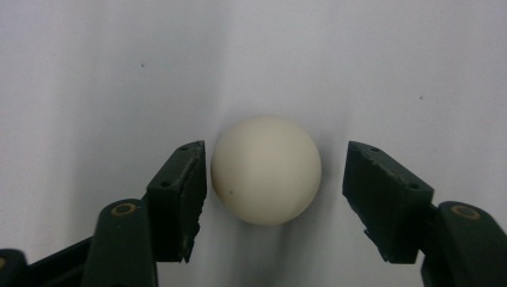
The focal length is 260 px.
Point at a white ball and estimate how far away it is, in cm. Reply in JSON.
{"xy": [267, 169], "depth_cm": 8.3}
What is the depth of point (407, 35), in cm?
11.7
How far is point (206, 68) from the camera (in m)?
0.12
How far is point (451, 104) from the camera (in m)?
0.12
